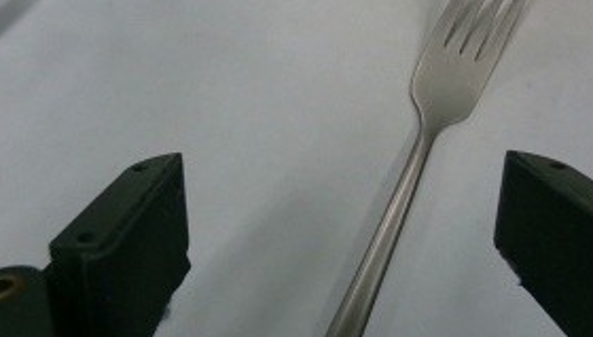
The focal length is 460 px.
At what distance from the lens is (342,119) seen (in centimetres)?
15.3

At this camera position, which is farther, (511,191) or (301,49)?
(301,49)

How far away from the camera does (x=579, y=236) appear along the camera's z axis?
7.5 cm

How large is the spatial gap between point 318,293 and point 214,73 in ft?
0.260

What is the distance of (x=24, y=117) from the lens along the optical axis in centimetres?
15.1

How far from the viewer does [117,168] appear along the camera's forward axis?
5.84 inches

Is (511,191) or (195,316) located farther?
(195,316)

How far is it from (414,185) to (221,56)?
0.254 feet

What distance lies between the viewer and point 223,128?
0.497 ft

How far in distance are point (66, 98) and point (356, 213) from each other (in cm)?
10.2

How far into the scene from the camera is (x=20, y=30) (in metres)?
0.156

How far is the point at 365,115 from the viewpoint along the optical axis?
153mm

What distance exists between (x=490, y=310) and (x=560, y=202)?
0.247 ft

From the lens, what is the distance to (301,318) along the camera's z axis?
0.141m

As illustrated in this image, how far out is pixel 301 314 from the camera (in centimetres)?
14.2

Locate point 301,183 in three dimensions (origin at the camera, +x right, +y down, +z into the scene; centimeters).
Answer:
(0.2, 0.5, 14.9)

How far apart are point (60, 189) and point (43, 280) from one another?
0.295 feet

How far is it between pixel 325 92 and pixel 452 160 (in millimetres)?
48

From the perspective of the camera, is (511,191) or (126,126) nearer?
(511,191)

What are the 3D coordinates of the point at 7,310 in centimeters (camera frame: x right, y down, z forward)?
(-3.7, 1.8, 6.0)

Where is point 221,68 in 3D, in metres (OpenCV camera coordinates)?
(-0.025, -0.034, 0.155)
